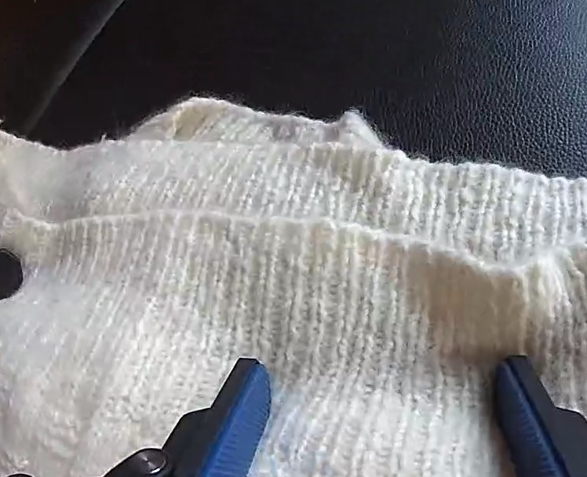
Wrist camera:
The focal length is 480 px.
Q: What depth would a depth sensor at the camera report for the black tabletop at pixel [547, 25]? (in cm) A rough figure will do.
A: 17 cm.
Q: How far back from the lens is the cream knit sweater at pixel [390, 316]? (in cm) A rough figure will do.
A: 11 cm.
Q: What's the straight distance from the black tabletop at pixel [547, 25] over to the cream knit sweater at pixel [390, 316]? (in cm) A rough figure will do.
A: 15 cm.
Q: Hey, which is nearer the camera, the spot at pixel [320, 261] or the spot at pixel [140, 220]?
A: The spot at pixel [320, 261].
Q: Which of the spot at pixel [486, 316] or the spot at pixel [339, 209] is the shorter distance from the camera?
A: The spot at pixel [486, 316].
Q: quick check: the spot at pixel [370, 300] or the spot at pixel [85, 49] closer to cam?
A: The spot at pixel [370, 300].
